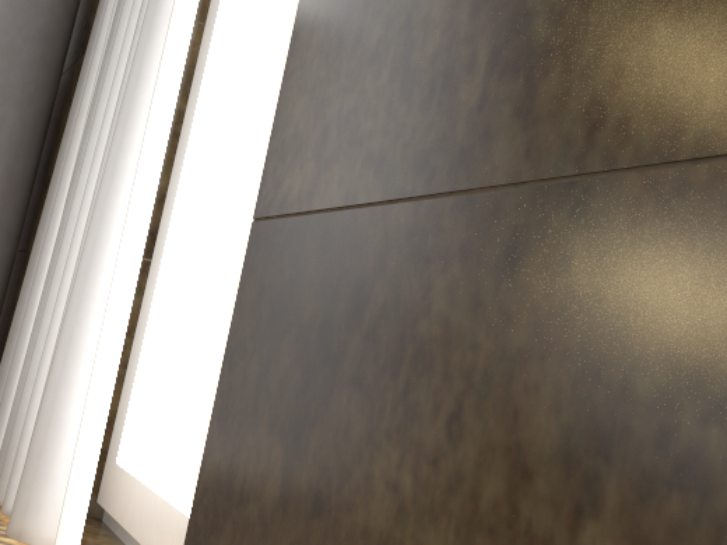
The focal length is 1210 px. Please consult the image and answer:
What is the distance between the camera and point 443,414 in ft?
1.93

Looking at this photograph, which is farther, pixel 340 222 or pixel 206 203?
pixel 206 203

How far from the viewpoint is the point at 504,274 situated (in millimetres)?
562

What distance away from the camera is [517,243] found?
1.83 feet

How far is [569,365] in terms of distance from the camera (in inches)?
19.7

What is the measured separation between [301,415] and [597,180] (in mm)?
309

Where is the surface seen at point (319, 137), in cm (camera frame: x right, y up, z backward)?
(-3, 9, -83)

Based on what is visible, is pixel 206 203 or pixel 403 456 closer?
pixel 403 456

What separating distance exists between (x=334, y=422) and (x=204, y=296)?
106 centimetres

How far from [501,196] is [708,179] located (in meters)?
0.15

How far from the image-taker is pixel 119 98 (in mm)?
1377

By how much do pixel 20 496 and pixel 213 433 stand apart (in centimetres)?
41

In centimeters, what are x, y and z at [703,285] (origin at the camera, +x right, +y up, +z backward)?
(12, 0, -43)

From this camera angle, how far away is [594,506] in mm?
468

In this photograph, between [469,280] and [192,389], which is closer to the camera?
[469,280]

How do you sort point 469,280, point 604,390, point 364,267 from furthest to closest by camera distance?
point 364,267 > point 469,280 > point 604,390

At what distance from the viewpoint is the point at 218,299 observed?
5.76 feet

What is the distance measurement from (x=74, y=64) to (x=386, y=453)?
1.71 metres

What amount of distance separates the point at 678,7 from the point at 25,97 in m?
1.78

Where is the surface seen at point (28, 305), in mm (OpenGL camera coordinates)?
(-430, -43, -1546)

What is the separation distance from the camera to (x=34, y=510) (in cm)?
122

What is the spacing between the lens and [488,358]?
560 mm

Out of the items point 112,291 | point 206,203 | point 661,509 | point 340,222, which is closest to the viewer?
point 661,509
